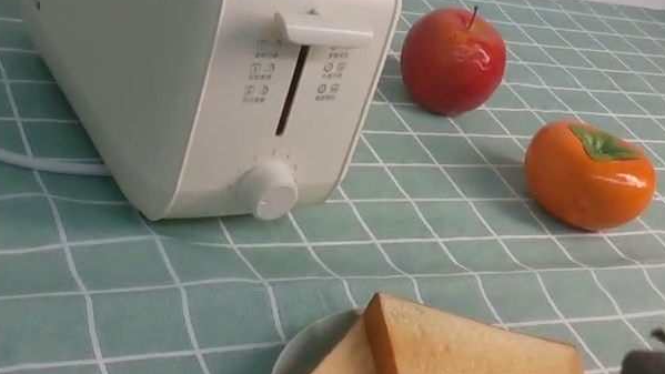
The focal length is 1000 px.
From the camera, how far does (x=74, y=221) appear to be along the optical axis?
20.43 inches

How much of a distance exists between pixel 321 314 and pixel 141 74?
0.510 feet

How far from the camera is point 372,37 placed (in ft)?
1.645

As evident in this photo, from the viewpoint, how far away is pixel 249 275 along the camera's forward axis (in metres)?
0.532

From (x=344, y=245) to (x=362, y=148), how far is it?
11.8 cm

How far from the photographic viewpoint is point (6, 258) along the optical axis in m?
0.483

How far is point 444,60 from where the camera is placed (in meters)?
0.722

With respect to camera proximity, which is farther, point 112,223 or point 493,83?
point 493,83

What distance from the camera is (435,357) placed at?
0.454 meters

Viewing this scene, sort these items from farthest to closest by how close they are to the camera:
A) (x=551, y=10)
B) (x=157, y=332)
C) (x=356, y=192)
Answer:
(x=551, y=10) > (x=356, y=192) > (x=157, y=332)

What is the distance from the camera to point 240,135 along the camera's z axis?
0.503 m

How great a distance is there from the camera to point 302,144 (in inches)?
20.84

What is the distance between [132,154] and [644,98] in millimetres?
620

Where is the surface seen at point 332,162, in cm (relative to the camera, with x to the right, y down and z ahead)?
(0.0, -1.3, 55.0)

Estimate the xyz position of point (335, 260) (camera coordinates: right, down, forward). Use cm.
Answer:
(0.2, 4.2, 57.0)

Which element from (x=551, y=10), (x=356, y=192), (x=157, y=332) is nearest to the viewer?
(x=157, y=332)

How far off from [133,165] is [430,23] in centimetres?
31.1

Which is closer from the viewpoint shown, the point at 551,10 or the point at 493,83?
the point at 493,83

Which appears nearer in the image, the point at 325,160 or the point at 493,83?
the point at 325,160

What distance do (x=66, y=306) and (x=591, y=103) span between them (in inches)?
22.89

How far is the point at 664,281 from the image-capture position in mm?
682

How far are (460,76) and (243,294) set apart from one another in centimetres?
28.2

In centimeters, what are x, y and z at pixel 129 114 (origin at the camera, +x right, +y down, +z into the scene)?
(-10.2, -3.6, 49.7)
